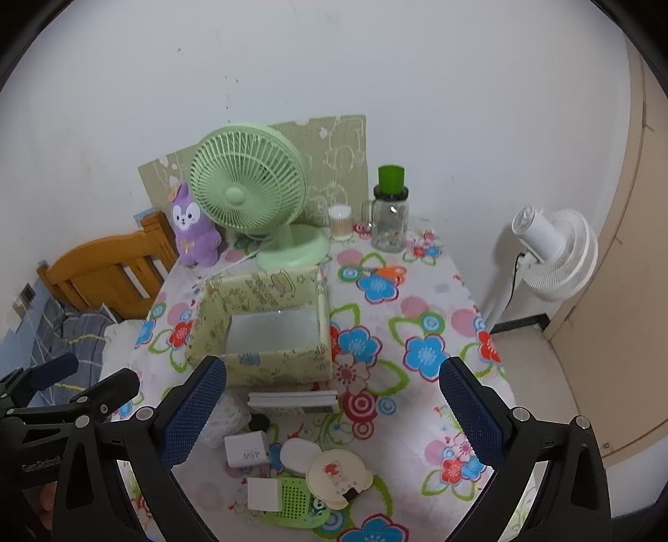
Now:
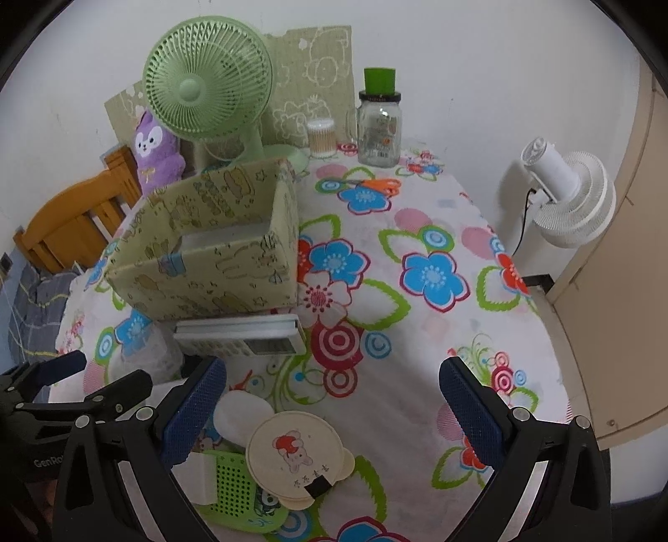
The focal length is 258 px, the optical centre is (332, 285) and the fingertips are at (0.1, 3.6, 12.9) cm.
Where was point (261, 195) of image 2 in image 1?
[300, 292]
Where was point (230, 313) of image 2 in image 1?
[284, 384]
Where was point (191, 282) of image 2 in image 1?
[261, 368]
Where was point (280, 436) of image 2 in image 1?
[328, 464]
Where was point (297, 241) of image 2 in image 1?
[329, 328]
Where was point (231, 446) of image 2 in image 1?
[292, 473]
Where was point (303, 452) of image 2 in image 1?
[342, 474]
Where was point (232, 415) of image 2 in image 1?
[293, 453]
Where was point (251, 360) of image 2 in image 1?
[302, 417]
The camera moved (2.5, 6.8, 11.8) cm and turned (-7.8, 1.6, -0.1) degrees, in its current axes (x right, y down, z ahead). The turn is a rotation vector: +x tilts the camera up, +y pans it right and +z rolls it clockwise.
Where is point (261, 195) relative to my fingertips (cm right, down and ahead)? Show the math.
Same point in image 1: (300, 292)
Lens distortion: too large to triangulate
Depth by eye ≈ 30.4 cm
Right of the camera ≈ -9.0 cm
Down from the camera ≈ -11.4 cm
From the fingertips = (right, down, depth) − fingertips = (-9.0, -11.4, 30.4) − (0.1, 3.6, 12.9) = (-9.1, -15.0, 17.5) cm
Is that point where the fingertips would close? no
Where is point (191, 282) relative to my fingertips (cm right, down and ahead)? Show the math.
Same point in image 1: (261, 368)
Lens distortion: too large to triangulate
Depth by eye ≈ 20.6 cm
Right of the camera ≈ -12.6 cm
Down from the camera ≈ -0.3 cm
From the fingertips = (right, down, depth) − fingertips = (-12.6, -0.3, 20.6) − (0.1, 3.6, 12.9) = (-12.7, -3.9, 7.7) cm
Is that point where the fingertips would close? no
